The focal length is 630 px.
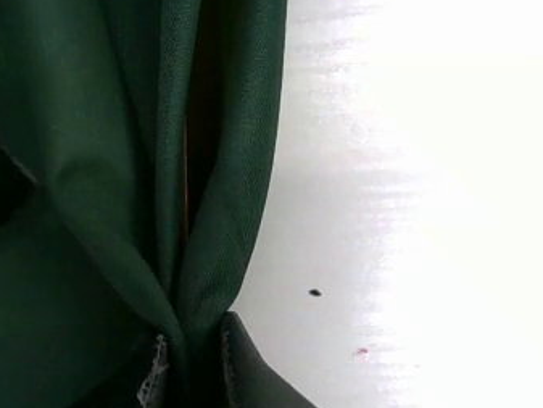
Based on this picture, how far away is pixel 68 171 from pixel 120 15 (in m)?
0.039

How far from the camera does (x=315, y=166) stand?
149mm

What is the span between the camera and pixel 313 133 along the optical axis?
148mm

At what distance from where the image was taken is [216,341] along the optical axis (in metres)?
0.140

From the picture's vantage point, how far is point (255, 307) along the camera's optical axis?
153mm

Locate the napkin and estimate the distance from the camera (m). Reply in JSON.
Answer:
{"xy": [207, 102], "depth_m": 0.147}

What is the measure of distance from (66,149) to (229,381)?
69 mm

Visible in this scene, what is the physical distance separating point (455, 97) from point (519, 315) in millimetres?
51

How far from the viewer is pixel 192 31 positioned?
0.472ft

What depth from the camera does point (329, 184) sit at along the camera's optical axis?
0.149m

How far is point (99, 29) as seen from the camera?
0.483 feet

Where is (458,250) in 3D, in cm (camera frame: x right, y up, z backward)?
(4.2, -1.1, -14.9)

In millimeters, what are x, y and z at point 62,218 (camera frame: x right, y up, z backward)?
(-50, -3, -147)

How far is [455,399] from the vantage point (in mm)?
152

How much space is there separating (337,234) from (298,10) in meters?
0.051
